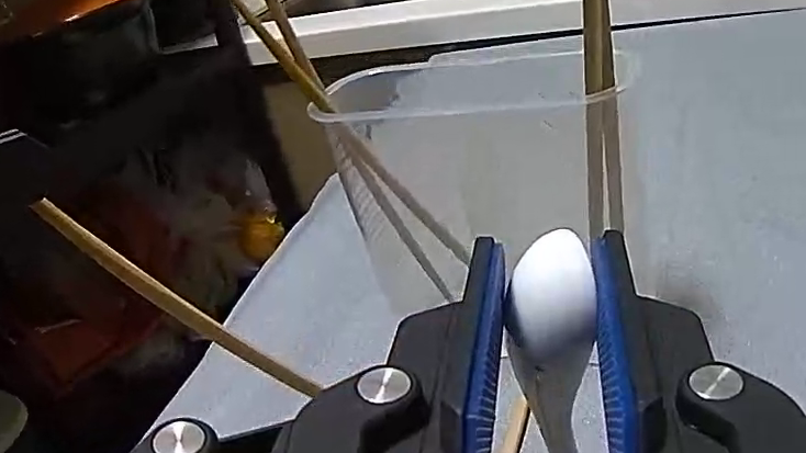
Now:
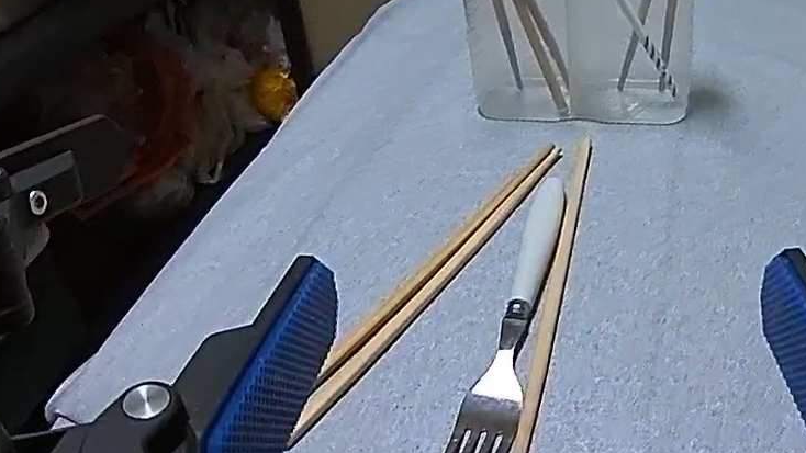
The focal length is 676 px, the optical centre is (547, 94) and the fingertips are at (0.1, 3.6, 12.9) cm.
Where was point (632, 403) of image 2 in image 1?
out of view
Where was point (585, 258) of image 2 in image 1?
out of view
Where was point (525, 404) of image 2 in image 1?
out of view
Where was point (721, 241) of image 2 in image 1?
out of view
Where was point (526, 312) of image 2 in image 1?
out of view
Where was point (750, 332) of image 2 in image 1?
out of view
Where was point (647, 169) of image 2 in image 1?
[598, 437]
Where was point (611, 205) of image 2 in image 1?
out of view
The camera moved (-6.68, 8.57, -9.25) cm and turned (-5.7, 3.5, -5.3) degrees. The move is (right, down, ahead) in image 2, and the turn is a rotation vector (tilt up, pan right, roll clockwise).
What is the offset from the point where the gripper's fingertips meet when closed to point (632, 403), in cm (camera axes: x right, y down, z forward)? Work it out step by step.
Match in image 1: out of view, so can't triangulate
Depth ≈ 24.8 cm
Right of the camera ≈ 3.4 cm
Down from the camera ≈ 12.3 cm
From the fingertips = (right, down, depth) - fingertips = (3.4, 12.3, 24.8) - (0.1, 3.6, 12.9) = (3.3, 8.7, 11.9) cm
Would closing now pinch that exact spot? no
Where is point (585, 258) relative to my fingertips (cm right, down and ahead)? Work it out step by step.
Match in image 1: out of view, so can't triangulate
Depth ≈ 32.6 cm
Right of the camera ≈ 1.9 cm
Down from the camera ≈ 8.1 cm
From the fingertips = (right, down, depth) - fingertips = (1.9, 8.1, 32.6) - (0.1, 3.6, 12.9) = (1.8, 4.5, 19.7) cm
Would closing now pinch that exact spot? no
